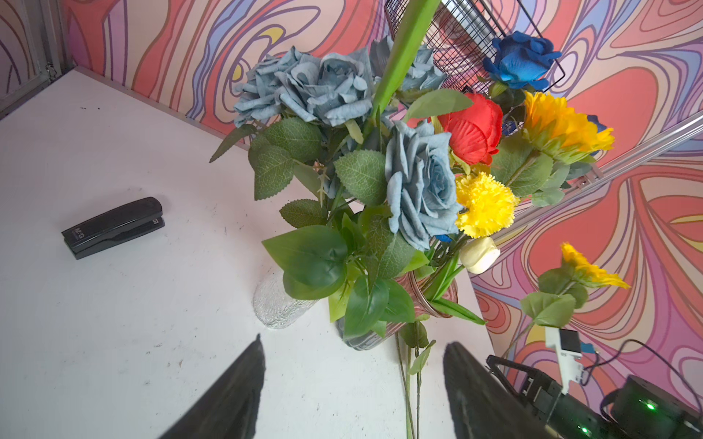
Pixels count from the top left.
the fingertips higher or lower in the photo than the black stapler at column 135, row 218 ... Lower.
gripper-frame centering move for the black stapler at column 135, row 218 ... Left 30cm and down 7cm.
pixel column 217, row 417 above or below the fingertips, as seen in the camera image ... Below.
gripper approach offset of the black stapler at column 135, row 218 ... 23cm.
